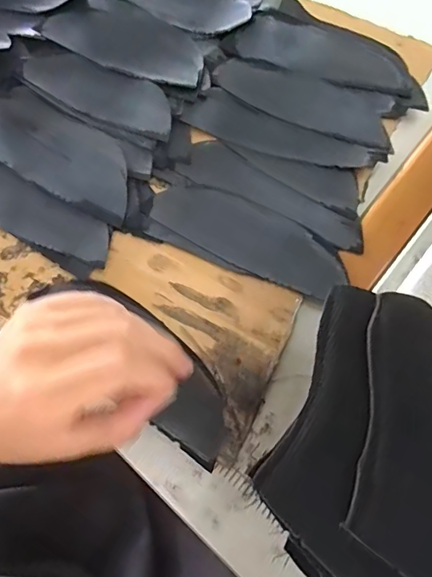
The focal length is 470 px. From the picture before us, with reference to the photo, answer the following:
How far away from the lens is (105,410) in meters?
0.224

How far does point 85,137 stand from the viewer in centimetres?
32.4

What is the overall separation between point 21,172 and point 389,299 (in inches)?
9.56

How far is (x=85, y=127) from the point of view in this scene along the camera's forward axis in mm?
329

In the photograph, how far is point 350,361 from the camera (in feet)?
0.730

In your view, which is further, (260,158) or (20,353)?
(260,158)

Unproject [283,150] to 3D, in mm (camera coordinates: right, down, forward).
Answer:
(48, -98, 330)

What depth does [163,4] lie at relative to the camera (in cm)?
37.7

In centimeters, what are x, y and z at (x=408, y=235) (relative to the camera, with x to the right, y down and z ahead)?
(12.1, -3.4, 30.2)

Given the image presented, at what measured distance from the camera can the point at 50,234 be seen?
11.72 inches

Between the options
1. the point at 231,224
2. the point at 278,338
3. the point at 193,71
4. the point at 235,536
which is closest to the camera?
the point at 235,536

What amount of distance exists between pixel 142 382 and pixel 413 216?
20.5 cm

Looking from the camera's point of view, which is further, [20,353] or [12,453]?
[12,453]

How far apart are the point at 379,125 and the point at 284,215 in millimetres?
99

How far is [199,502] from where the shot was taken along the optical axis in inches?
9.99

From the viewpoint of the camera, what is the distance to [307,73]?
355mm

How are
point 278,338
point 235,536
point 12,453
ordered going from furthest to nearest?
point 278,338 → point 235,536 → point 12,453

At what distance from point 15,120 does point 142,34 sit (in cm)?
12.1

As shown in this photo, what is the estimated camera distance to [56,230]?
29.8 cm

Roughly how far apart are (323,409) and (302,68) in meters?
0.264

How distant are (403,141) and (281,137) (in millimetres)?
93

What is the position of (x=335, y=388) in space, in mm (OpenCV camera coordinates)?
(54, 45, 219)

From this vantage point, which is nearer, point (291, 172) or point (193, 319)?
point (193, 319)
